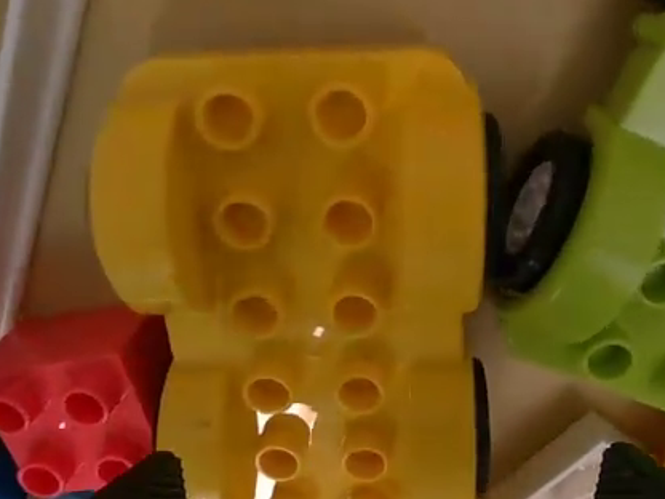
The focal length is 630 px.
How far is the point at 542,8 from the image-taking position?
0.100 m

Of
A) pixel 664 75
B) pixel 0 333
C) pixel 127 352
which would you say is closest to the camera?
pixel 664 75

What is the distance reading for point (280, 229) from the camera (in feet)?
0.315

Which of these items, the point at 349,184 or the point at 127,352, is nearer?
the point at 349,184

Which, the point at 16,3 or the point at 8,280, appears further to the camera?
the point at 8,280

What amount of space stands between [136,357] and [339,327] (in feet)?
0.147

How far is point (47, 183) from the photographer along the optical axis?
12.6cm

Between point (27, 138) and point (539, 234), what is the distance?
0.090 meters

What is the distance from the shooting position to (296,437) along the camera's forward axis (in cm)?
10.9

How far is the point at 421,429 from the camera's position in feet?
0.335

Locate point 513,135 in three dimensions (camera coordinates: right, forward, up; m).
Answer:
(0.032, 0.109, 0.020)

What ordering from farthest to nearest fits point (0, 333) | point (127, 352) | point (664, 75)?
point (0, 333) → point (127, 352) → point (664, 75)

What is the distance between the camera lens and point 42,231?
132 millimetres

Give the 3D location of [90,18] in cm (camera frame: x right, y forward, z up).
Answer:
(-4.2, 11.2, 4.0)

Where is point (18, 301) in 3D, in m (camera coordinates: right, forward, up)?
(-0.066, 0.138, -0.011)

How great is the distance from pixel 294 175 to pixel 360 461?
0.166 ft

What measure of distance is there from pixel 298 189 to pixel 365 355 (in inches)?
1.17

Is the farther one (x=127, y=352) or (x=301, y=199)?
(x=127, y=352)

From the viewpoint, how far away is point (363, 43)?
0.349 feet

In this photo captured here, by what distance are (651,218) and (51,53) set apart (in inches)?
3.94

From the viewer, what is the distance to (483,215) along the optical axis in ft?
0.283

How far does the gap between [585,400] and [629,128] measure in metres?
0.068

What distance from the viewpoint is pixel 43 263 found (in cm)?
13.5
